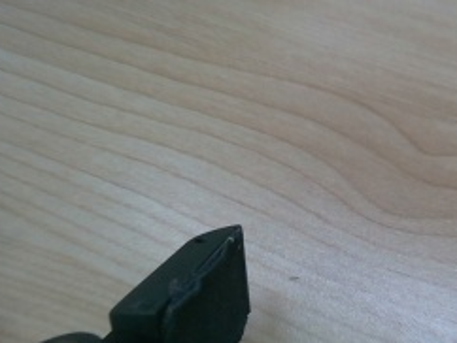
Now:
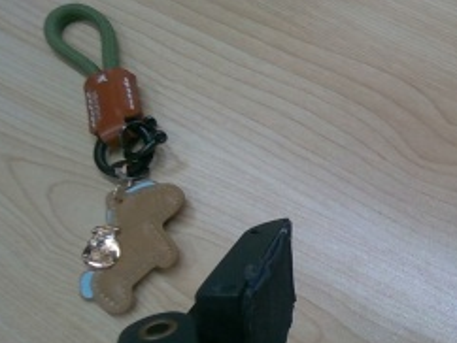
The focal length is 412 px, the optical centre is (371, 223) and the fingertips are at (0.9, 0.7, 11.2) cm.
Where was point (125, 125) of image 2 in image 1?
out of view
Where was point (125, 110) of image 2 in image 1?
out of view
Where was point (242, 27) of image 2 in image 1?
[107, 50]
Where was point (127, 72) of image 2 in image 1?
out of view
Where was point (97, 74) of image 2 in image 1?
out of view
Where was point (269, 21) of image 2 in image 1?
[146, 39]
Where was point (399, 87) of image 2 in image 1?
[341, 108]
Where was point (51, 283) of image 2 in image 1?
out of view
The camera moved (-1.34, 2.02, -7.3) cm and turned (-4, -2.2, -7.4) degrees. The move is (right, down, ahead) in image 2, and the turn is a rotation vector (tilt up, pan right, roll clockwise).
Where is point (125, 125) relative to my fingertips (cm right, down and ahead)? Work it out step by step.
In image 1: out of view, so can't triangulate
Estimated depth ≈ 18.6 cm
Right of the camera = (x − centre x) × depth ÷ focal length = (125 − 371) × 18.6 ÷ 412 = -11.1 cm
Down from the camera = (y − centre y) × depth ÷ focal length = (125 − 223) × 18.6 ÷ 412 = -4.4 cm
From the fingertips = (right, down, depth) − fingertips = (-11.1, -4.4, 18.6) − (0.9, 0.7, 11.2) = (-12.0, -5.1, 7.4) cm
Between the fingers? no
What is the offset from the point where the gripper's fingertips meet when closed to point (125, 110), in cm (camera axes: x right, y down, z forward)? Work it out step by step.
In image 1: out of view, so can't triangulate
Estimated depth ≈ 18.9 cm
Right of the camera ≈ -11.4 cm
Down from the camera ≈ -5.3 cm
From the fingertips = (right, down, depth) − fingertips = (-11.4, -5.3, 18.9) − (0.9, 0.7, 11.2) = (-12.3, -6.0, 7.7) cm
Between the fingers? no
